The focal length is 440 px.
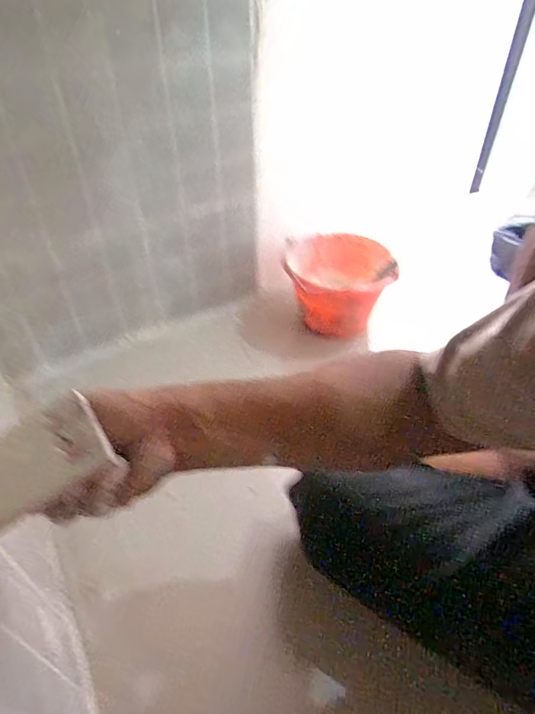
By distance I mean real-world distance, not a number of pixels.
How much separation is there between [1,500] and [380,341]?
1877 mm

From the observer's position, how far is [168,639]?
55.4 cm

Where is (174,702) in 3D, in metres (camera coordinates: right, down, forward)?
(-0.108, 0.402, 0.510)

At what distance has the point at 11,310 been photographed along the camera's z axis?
2.589 ft

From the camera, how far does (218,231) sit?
3.000 feet

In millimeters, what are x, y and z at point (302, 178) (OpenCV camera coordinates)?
(136, -682, 1680)

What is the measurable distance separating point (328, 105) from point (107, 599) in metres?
1.263

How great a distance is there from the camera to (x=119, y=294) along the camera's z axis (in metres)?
0.869

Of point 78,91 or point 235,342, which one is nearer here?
point 78,91

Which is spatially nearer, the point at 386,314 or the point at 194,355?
the point at 194,355

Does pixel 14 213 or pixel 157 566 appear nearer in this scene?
pixel 157 566

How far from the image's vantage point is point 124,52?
647mm

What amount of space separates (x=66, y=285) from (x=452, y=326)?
1804 millimetres

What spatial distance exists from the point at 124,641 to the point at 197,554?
0.132 meters

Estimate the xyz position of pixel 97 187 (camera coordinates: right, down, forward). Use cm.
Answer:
(-29.3, -29.3, 75.9)

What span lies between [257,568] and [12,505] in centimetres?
40.9

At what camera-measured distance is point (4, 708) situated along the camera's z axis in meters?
0.281

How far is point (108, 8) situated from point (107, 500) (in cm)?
65.6

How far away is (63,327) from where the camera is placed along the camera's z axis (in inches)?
33.63

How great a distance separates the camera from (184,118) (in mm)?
764

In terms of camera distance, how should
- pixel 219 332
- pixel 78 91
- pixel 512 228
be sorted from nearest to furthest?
pixel 78 91 → pixel 219 332 → pixel 512 228

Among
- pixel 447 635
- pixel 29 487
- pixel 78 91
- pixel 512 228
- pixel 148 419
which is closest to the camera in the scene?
pixel 29 487

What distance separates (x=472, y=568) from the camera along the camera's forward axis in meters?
0.491
